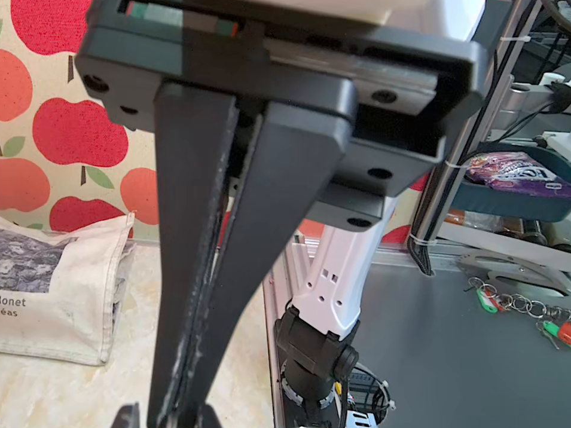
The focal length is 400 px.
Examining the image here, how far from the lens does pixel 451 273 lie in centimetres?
85.7

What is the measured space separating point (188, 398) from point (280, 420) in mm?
502

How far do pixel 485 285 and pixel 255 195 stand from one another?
2.716 ft

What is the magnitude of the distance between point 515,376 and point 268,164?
2.358ft

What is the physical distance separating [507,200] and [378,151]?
2.686ft

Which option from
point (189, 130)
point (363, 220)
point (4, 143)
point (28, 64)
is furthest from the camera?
point (4, 143)

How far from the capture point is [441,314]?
77.2 centimetres

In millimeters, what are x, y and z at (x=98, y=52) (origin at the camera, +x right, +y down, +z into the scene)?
(-47, -39, 92)

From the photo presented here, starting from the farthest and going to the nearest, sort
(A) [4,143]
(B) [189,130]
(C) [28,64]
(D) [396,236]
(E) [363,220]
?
(D) [396,236]
(A) [4,143]
(C) [28,64]
(E) [363,220]
(B) [189,130]

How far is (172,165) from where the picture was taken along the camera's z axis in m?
0.09

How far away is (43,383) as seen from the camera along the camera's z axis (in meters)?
0.50

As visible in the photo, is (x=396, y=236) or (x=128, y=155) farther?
(x=396, y=236)

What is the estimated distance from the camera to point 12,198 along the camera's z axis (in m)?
0.73

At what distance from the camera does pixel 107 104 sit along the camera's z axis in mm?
110

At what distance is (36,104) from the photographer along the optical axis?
63.5 cm

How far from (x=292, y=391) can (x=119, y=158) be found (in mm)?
473

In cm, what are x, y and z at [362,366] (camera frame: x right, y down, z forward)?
(9.7, 20.2, 64.6)

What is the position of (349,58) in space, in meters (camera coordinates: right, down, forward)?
(0.014, -0.036, 0.106)

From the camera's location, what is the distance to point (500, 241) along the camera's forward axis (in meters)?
0.91

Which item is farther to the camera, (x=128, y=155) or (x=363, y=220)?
(x=128, y=155)

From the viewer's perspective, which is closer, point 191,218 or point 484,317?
point 191,218

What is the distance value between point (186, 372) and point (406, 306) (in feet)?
2.33

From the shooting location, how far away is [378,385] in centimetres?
62.0
